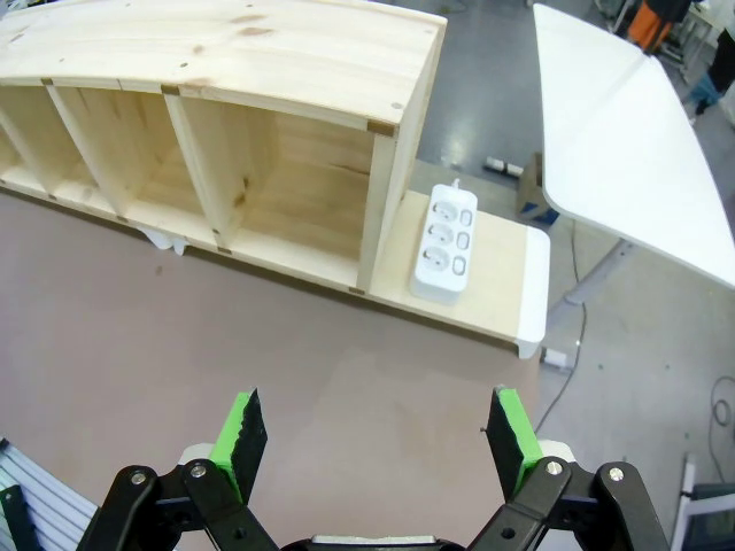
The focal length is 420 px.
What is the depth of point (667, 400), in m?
1.463
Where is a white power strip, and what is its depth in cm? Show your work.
Pixel: (440, 278)
Edges: (421, 234), (472, 246)
Apparent size = sqrt((472 - 421)**2 + (246 - 234)**2) = 52 px
Actual size ~ 7.0 cm
Distance = focal length * actual size / apparent size = 420 * 7.0 / 52 = 56.5 cm
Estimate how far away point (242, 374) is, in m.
0.529
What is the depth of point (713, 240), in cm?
76.7
